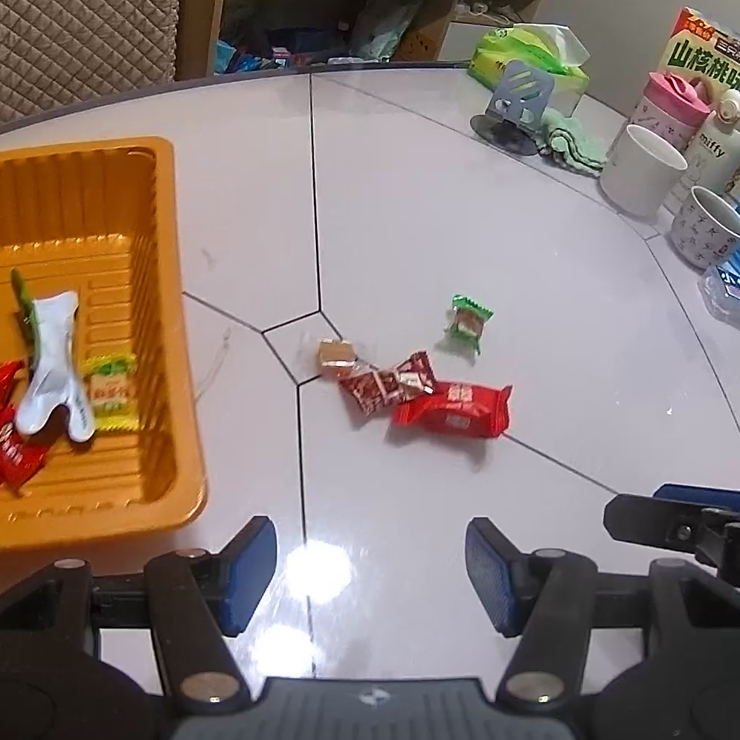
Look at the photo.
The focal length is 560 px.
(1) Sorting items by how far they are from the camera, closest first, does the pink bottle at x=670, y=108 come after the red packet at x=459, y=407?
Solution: yes
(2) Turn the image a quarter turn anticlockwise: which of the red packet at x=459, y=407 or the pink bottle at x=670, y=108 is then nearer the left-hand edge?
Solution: the pink bottle
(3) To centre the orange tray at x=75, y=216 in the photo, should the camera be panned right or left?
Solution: left
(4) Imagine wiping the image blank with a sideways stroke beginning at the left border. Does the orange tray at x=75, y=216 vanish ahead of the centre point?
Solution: yes
